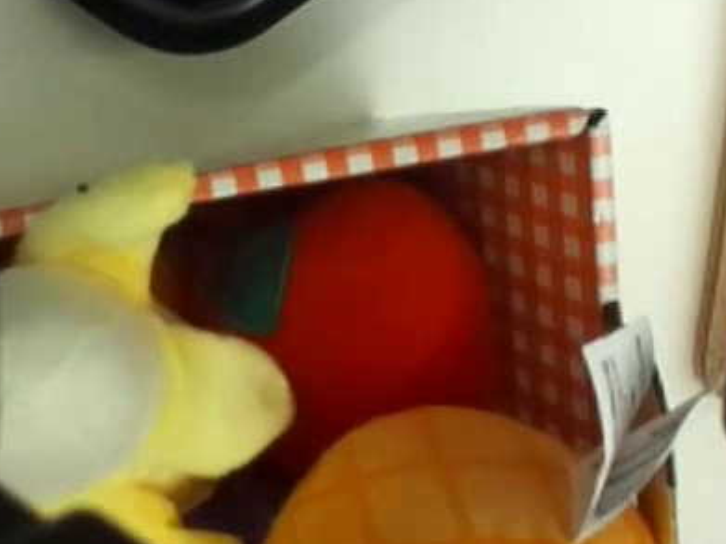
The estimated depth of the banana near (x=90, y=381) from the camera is 0.26 metres.
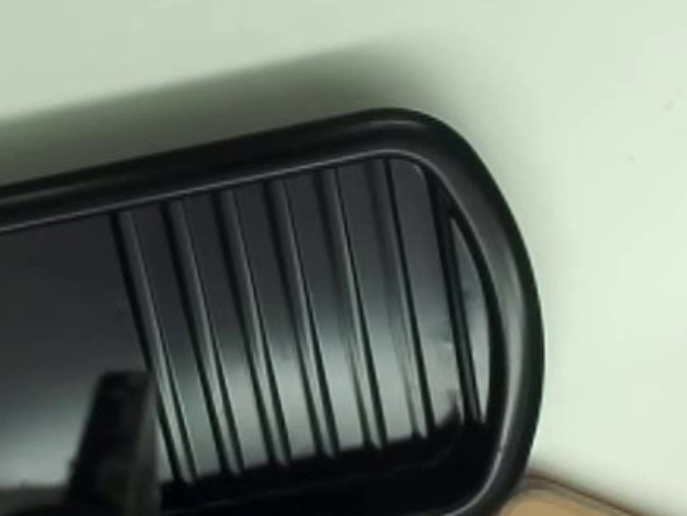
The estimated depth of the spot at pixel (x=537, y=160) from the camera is 0.41 metres.
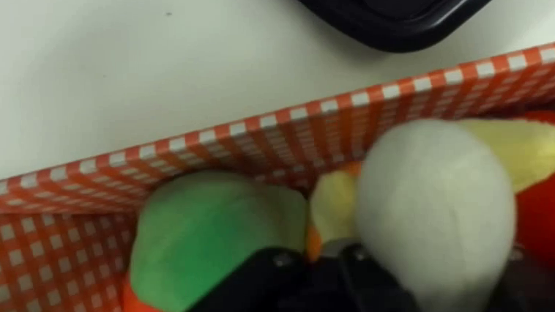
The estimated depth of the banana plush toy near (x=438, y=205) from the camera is 0.12 metres.
